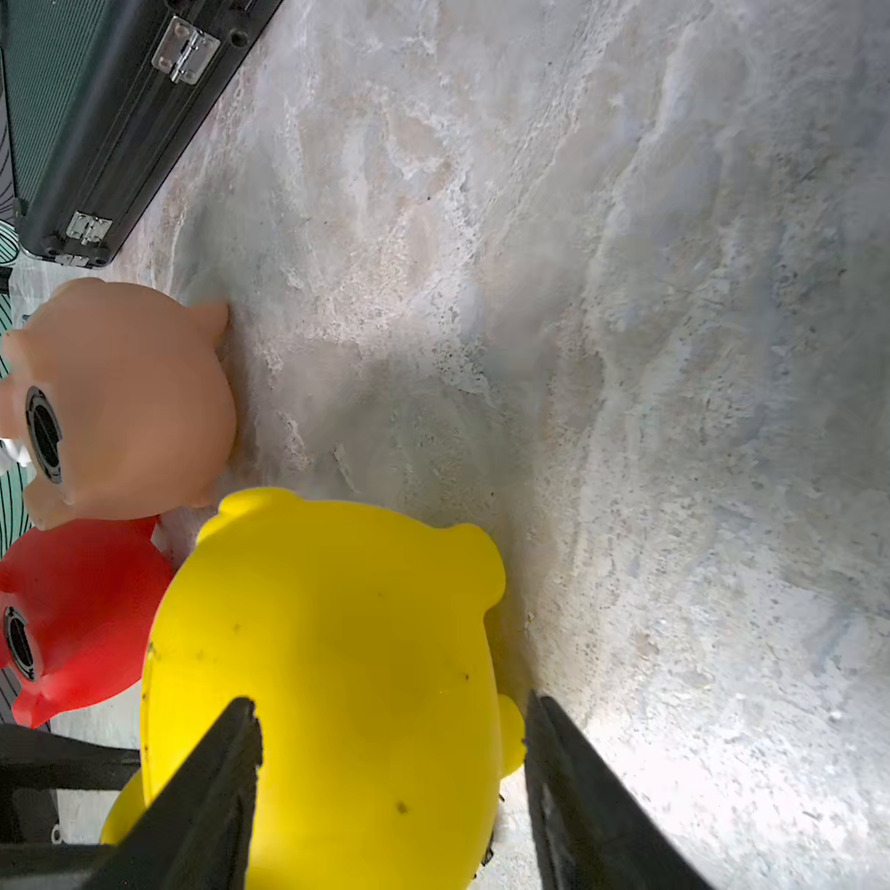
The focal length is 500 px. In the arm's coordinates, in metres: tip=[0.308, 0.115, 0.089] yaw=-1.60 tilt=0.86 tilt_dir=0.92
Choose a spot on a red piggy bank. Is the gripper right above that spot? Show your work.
Red piggy bank: pixel (78, 617)
Going straight down, the gripper lands at: (570, 611)
Offset right in the image ≈ -0.263 m
Offset up in the image ≈ -0.049 m
Image right, in the arm's axes = (cos(yaw), sin(yaw)) = (cos(-1.60), sin(-1.60)) = (-0.029, -1.000)
Image up, in the arm's axes = (-sin(yaw), cos(yaw)) = (1.000, -0.029)
Move = offset right × image right + offset up × image up = -0.263 × (-0.029, -1.000) + (-0.049) × (1.000, -0.029) = (-0.041, 0.264) m
Target = tip + move = (0.308, 0.115) + (-0.041, 0.264) = (0.267, 0.379) m
Length of the move = √((-0.041)² + 0.264²) = 0.267 m
Lined up (within 0.02 m)? 0.267 ≥ 0.02, so no
